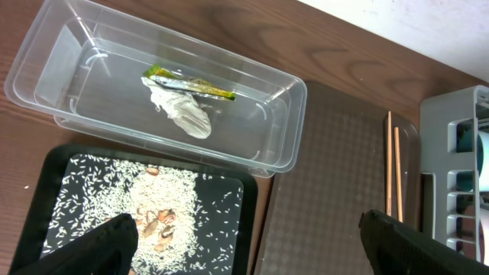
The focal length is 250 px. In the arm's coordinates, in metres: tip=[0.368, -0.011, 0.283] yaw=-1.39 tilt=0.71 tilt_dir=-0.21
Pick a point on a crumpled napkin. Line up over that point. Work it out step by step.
Crumpled napkin: pixel (181, 113)
Going straight down, the gripper lands at: (183, 196)
Gap right in the image ≈ -0.012 m
Gap up in the image ≈ 0.117 m
Image right, in the arm's axes = (cos(yaw), sin(yaw)) = (cos(-1.39), sin(-1.39)) = (0.180, -0.984)
Image up, in the arm's axes = (-sin(yaw), cos(yaw)) = (0.984, 0.180)
Move = gap right × image right + gap up × image up = -0.012 × (0.180, -0.984) + 0.117 × (0.984, 0.180) = (0.113, 0.033) m
New position = tip + move = (0.368, -0.011) + (0.113, 0.033) = (0.481, 0.022) m
Distance to move = √(0.113² + 0.033²) = 0.118 m
Lined up before moving (within 0.02 m)? 0.118 ≥ 0.02, so no
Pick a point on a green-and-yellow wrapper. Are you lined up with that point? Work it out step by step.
Green-and-yellow wrapper: pixel (190, 86)
Going straight down, the gripper lands at: (183, 196)
Gap right in the image ≈ -0.002 m
Gap up in the image ≈ 0.154 m
Image right, in the arm's axes = (cos(yaw), sin(yaw)) = (cos(-1.39), sin(-1.39)) = (0.180, -0.984)
Image up, in the arm's axes = (-sin(yaw), cos(yaw)) = (0.984, 0.180)
Move = gap right × image right + gap up × image up = -0.002 × (0.180, -0.984) + 0.154 × (0.984, 0.180) = (0.151, 0.030) m
New position = tip + move = (0.368, -0.011) + (0.151, 0.030) = (0.519, 0.019) m
Distance to move = √(0.151² + 0.030²) = 0.154 m
Lined up (within 0.02 m)? 0.154 ≥ 0.02, so no
